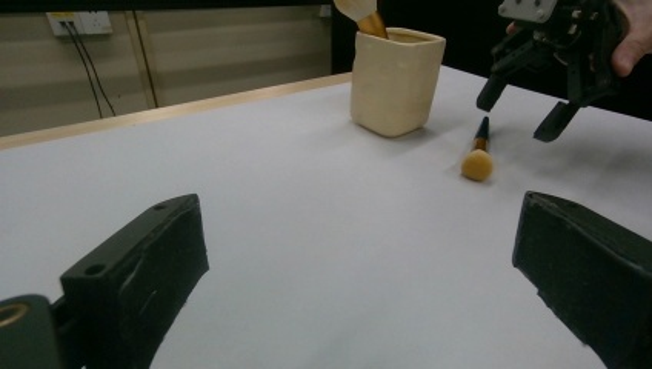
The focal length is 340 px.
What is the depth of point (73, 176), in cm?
30.1
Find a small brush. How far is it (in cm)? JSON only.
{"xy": [374, 23], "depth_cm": 35.8}
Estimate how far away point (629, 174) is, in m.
0.358
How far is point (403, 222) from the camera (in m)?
0.272
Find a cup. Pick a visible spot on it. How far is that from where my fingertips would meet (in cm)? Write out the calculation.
Where the fingertips would meet: pixel (354, 206), depth ≈ 11.4 cm
Cup: pixel (397, 63), depth ≈ 34.7 cm
Ahead = object depth − fingertip depth = 34.7 − 11.4 = 23.3 cm
Right of the fingertips ≈ 6.4 cm
Down from the fingertips ≈ -13.4 cm
Distance = √(ahead² + right² + down²) = √(23.3² + 6.4² + (-13.4)²) = 27.6 cm
